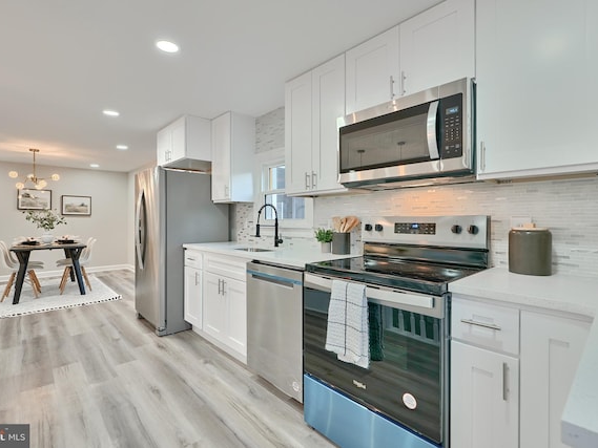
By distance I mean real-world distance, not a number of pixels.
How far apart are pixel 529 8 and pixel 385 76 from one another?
717mm

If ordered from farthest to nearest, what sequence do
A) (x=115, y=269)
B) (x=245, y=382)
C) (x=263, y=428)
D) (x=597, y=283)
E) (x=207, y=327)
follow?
(x=115, y=269), (x=207, y=327), (x=245, y=382), (x=263, y=428), (x=597, y=283)

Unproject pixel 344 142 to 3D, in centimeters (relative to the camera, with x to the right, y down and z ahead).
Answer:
(30, -54, 209)

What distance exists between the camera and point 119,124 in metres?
3.88

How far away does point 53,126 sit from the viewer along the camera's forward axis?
394 cm

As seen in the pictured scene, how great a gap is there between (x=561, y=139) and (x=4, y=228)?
27.8 ft

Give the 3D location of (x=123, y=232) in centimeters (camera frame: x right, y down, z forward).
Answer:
(-424, 20, 759)

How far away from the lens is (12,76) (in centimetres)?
257

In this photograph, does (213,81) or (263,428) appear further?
(213,81)

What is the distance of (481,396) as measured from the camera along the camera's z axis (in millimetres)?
1253

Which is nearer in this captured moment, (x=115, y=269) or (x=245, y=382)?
(x=245, y=382)

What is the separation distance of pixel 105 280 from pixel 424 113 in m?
6.48

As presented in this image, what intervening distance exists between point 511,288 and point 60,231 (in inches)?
324

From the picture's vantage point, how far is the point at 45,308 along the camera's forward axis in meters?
4.15

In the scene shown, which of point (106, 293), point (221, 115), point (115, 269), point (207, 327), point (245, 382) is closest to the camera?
point (245, 382)

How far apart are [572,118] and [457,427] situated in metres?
1.35

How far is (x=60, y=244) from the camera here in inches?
200

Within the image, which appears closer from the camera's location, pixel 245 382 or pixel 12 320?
pixel 245 382

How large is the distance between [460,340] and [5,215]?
8164mm

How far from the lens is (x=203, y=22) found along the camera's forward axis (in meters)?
1.90

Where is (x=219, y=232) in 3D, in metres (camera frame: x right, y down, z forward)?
(-0.96, 0.10, 3.80)

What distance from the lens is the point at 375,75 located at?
78.4 inches

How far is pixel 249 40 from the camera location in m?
2.09
